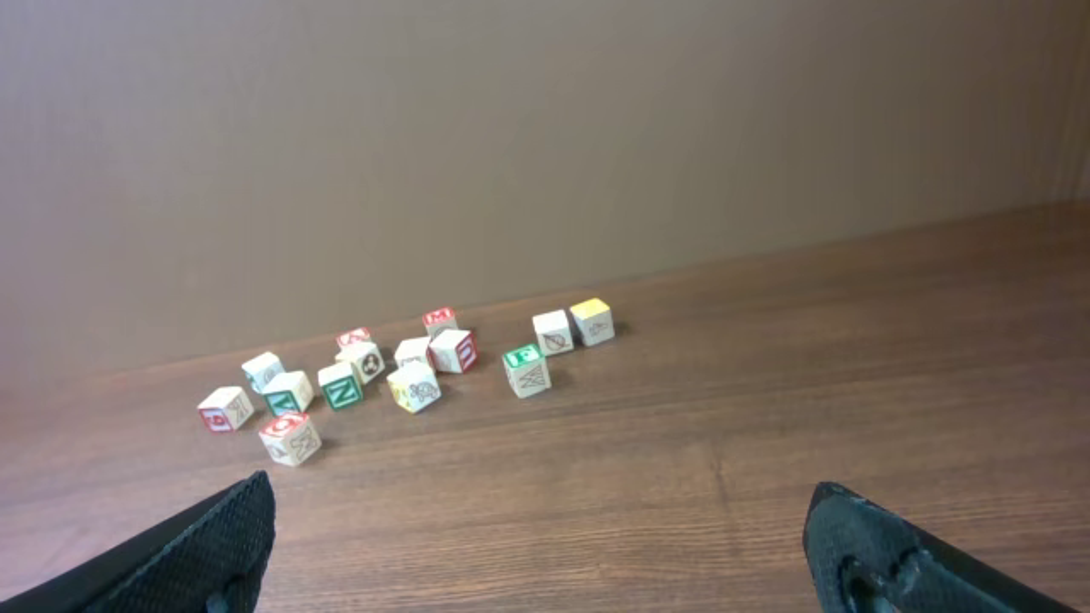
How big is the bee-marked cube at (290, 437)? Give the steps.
True span ≈ 4.1 cm
Edges: (280, 417), (303, 462)
Apparent span = sqrt((303 - 280)^2 + (462 - 417)^2) = 51 px
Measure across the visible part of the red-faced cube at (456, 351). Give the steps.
True span ≈ 4.1 cm
Edges: (431, 351), (476, 351)
Apparent span = 476 - 431 = 45 px
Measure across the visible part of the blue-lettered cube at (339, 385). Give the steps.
True span ≈ 4.1 cm
Edges: (332, 365), (348, 406)
Apparent span = sqrt((348 - 332)^2 + (406 - 365)^2) = 44 px
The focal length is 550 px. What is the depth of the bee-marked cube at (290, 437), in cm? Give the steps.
Depth = focal length * true span / apparent span = 550 * 4.1 / 51 = 44.2 cm
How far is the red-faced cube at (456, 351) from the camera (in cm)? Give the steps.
Depth = focal length * true span / apparent span = 550 * 4.1 / 45 = 50.1 cm
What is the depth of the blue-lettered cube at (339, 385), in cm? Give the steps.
Depth = focal length * true span / apparent span = 550 * 4.1 / 44 = 51.2 cm
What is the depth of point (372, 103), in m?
0.555
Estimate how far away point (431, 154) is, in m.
0.576
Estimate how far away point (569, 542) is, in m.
0.317
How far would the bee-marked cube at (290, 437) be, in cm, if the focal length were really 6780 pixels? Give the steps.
Depth = focal length * true span / apparent span = 6780 * 4.1 / 51 = 545.1 cm
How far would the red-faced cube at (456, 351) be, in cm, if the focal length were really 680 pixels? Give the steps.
Depth = focal length * true span / apparent span = 680 * 4.1 / 45 = 62.0 cm
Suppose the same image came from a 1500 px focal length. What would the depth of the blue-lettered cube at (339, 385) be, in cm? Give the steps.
Depth = focal length * true span / apparent span = 1500 * 4.1 / 44 = 139.8 cm
